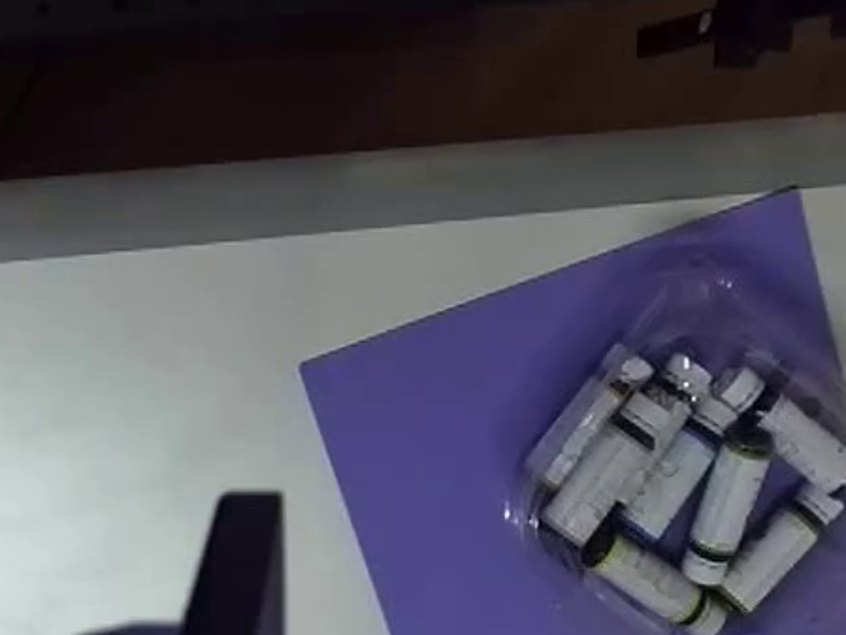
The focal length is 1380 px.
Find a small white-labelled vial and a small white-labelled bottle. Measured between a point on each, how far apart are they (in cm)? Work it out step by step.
Small white-labelled vial: at (743, 458), depth ≈ 65.6 cm
Small white-labelled bottle: at (650, 415), depth ≈ 64.5 cm
Difference in the image plane ≈ 5.0 cm
Depth difference = 65.6 - 64.5 = 1.1 cm
Straight-line distance = sqrt(difference in the image plane^2 + depth difference^2) = sqrt(5.0^2 + 1.1^2) = 5.1 cm
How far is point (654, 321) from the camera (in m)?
0.671
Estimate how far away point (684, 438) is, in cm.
65.8
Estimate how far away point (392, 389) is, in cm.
65.3
